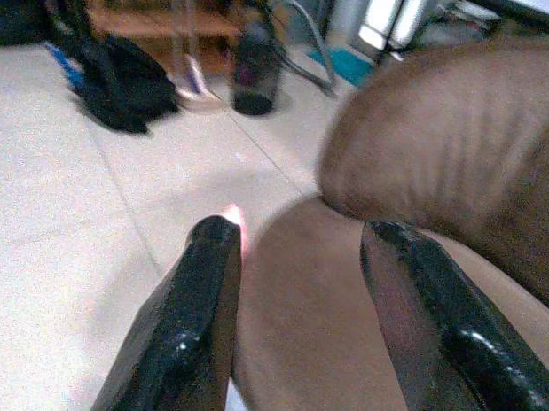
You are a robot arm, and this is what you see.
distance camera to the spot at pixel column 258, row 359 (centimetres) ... 46
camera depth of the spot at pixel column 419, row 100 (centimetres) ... 55
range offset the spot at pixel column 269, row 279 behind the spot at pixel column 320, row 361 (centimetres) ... 9
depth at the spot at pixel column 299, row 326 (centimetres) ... 47
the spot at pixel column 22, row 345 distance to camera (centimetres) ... 76
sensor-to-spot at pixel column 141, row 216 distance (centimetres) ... 104
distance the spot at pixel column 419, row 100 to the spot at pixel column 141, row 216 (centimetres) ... 80
